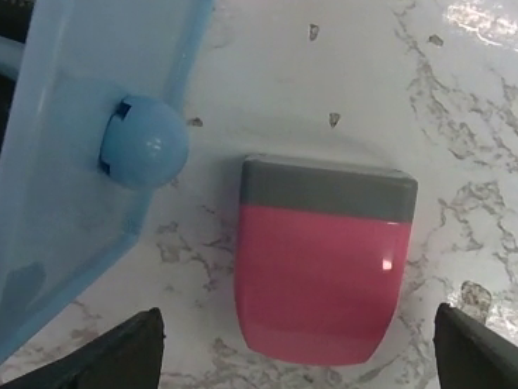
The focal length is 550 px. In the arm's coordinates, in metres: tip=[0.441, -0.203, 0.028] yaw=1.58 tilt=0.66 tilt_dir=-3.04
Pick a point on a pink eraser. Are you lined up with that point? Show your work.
Pink eraser: pixel (324, 272)
Where the gripper would land, going straight down: (297, 321)
Error right in the image ≈ 0.007 m
Error up in the image ≈ 0.016 m
Image right, in the arm's axes = (cos(yaw), sin(yaw)) = (cos(1.58), sin(1.58)) = (-0.009, 1.000)
Image up, in the arm's axes = (-sin(yaw), cos(yaw)) = (-1.000, -0.009)
Move = error right × image right + error up × image up = 0.007 × (-0.009, 1.000) + 0.016 × (-1.000, -0.009) = (-0.016, 0.007) m
Goal = tip + move = (0.441, -0.203) + (-0.016, 0.007) = (0.425, -0.196) m
Length of the move = √((-0.016)² + 0.007²) = 0.017 m
Lined up (within 0.02 m)? 0.017 < 0.02, so yes
